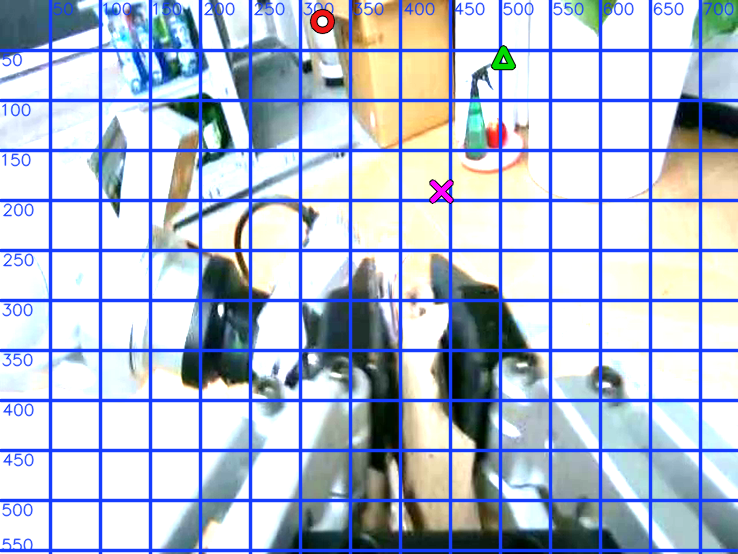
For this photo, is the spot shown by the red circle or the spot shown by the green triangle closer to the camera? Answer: spot shown by the green triangle
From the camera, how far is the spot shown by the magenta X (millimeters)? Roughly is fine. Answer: 1228
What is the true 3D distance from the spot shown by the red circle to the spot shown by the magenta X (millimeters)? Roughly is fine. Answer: 1266
